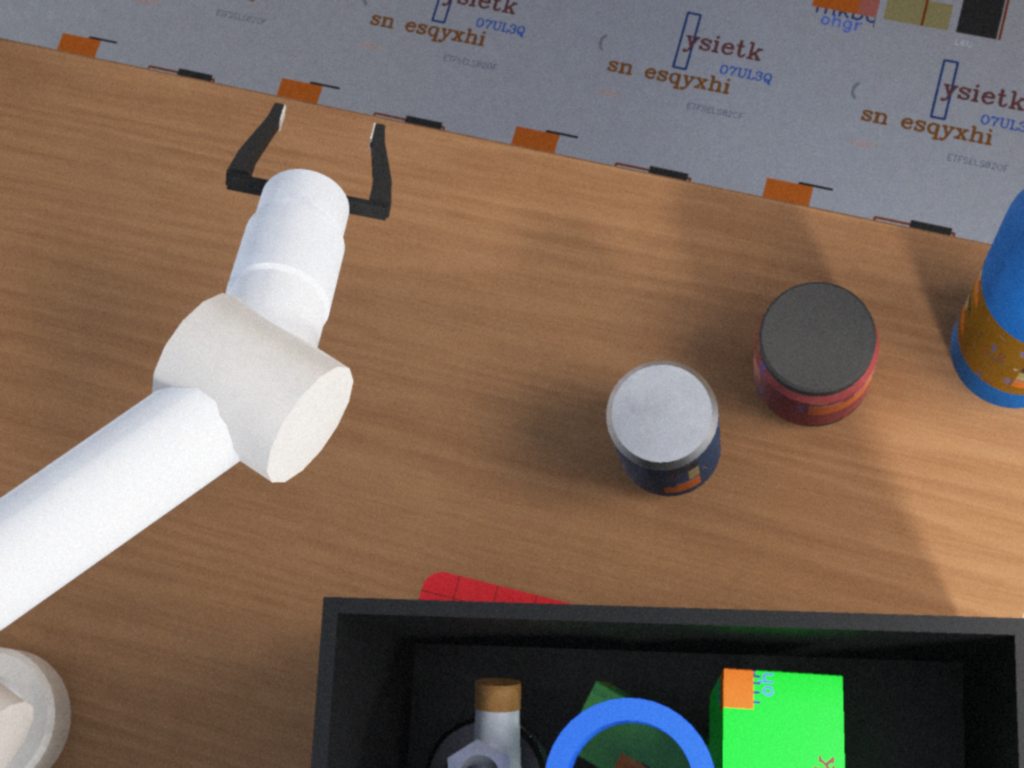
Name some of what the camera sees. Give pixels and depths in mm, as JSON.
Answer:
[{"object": "jar", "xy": [815, 354], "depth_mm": 1021}]

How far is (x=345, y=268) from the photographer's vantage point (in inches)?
46.88

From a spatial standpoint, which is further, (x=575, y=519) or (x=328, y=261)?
(x=575, y=519)

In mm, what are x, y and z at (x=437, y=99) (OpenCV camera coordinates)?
(-106, -406, 2196)

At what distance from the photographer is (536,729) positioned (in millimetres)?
1080

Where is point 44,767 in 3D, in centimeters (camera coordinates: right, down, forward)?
(-33.9, 27.8, 111.6)

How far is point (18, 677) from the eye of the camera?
1113mm

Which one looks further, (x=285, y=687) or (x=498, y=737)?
(x=285, y=687)

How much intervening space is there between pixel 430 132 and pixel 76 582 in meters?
0.439

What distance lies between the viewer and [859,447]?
1.098 m

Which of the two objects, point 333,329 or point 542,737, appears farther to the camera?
point 333,329

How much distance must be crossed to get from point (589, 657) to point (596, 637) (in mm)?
107

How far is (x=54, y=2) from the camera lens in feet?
7.647

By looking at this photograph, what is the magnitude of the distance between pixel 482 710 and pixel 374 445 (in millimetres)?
245

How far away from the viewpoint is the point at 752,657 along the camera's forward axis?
1.070 meters

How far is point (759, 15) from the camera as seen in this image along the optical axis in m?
2.154

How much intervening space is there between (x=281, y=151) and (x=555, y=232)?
0.765 feet

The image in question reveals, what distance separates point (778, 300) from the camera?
1.034 m
